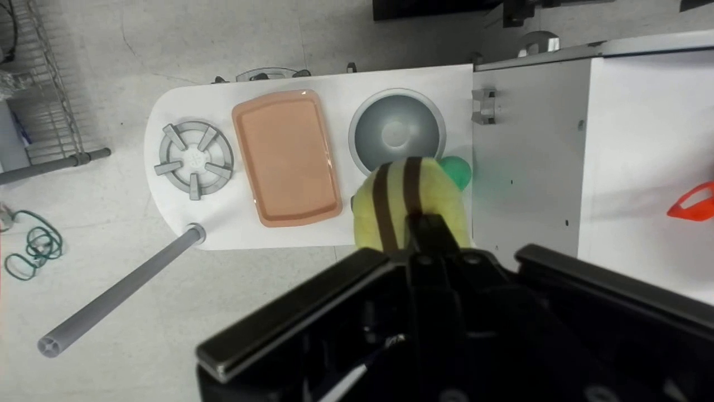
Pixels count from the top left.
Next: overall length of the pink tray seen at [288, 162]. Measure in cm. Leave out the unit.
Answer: 23.1
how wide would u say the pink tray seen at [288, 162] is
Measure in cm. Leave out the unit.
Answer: 15.0
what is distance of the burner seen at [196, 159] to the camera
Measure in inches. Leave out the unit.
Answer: 28.7
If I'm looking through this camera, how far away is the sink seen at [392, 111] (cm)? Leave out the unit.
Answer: 69.5
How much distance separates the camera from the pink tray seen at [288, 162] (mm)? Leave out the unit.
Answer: 705
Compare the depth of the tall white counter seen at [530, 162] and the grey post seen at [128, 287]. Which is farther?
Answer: grey post
